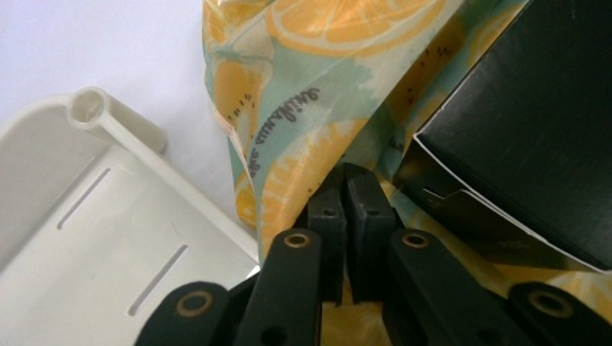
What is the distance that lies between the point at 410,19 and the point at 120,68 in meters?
0.150

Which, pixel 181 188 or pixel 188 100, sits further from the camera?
pixel 188 100

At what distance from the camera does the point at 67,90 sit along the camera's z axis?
0.162m

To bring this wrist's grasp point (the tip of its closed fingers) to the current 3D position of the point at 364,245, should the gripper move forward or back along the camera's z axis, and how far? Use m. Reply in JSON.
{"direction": "back", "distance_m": 0.037}

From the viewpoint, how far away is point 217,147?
141 mm

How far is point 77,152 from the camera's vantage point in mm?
137

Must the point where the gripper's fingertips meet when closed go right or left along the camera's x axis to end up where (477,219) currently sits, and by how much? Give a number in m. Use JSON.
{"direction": "right", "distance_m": 0.036}

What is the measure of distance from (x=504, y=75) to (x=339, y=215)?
0.052 m

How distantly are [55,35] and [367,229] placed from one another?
0.667 ft

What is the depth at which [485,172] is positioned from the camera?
0.228ft

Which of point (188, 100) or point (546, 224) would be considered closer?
point (546, 224)

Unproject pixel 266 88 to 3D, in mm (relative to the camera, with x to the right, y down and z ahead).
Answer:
(-10, -21, 80)

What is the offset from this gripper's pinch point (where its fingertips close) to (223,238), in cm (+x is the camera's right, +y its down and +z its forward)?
(-4.4, 2.1, 1.6)

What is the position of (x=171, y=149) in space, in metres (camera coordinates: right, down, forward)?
(-0.062, -0.011, 0.144)

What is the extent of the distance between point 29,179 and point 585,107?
18.9 centimetres

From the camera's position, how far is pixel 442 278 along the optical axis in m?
0.058

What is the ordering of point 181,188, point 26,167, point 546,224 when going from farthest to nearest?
point 26,167 → point 181,188 → point 546,224

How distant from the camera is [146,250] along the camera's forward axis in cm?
13.2

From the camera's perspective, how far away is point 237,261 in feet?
0.410

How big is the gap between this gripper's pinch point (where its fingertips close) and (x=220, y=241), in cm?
5.3

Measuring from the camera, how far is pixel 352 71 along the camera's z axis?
7.3 centimetres

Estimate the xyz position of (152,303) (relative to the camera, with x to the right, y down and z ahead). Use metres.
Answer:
(-0.062, 0.054, 0.127)

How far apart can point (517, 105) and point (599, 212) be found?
0.091ft

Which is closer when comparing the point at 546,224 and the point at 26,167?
the point at 546,224

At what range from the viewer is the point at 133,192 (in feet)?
0.458

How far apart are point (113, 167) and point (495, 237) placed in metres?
0.154

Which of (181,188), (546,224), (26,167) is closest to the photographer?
(546,224)
